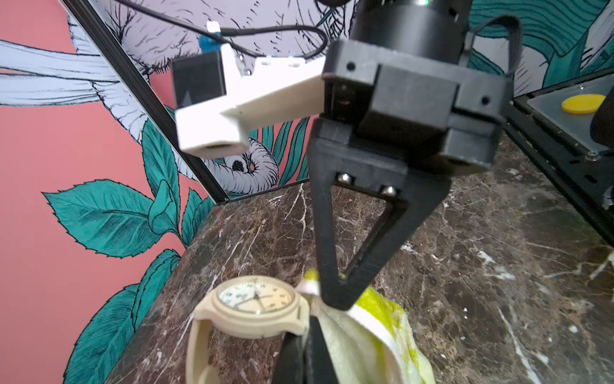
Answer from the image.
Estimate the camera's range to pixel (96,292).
18.0 in

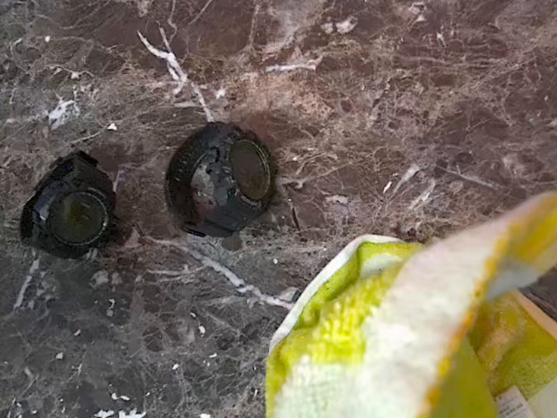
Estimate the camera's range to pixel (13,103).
20.4 in

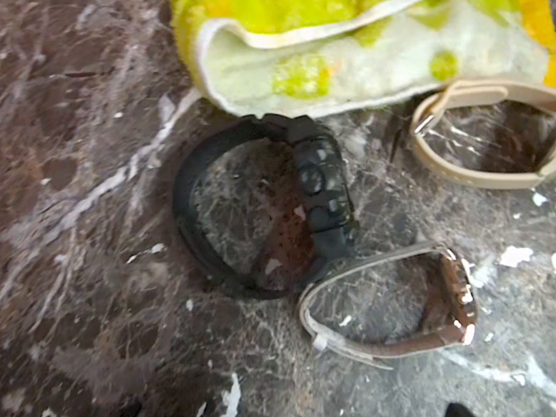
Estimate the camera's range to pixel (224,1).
7.8 in

